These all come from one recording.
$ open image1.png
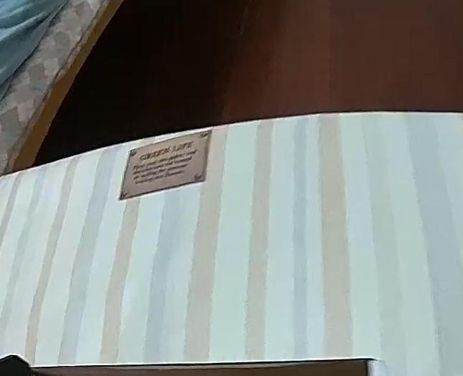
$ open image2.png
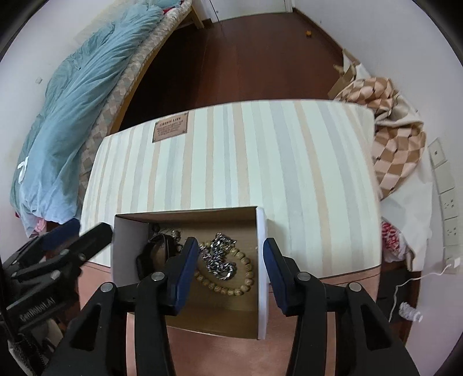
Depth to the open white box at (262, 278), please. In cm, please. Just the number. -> 12.7
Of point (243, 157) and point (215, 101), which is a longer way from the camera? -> point (215, 101)
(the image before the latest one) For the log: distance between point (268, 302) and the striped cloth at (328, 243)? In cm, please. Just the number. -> 4.7
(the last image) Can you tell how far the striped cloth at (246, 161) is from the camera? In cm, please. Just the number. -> 23.2
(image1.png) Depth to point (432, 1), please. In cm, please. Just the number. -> 106.5
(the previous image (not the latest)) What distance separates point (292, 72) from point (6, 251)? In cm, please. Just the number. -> 82.3
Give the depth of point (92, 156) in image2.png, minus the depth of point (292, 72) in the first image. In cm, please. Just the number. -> -64.2
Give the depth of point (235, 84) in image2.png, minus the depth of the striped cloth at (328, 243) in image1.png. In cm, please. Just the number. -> 61.5
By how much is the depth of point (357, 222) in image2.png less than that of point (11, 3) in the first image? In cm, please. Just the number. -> 38.8
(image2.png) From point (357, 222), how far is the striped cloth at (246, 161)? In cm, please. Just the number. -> 16.3
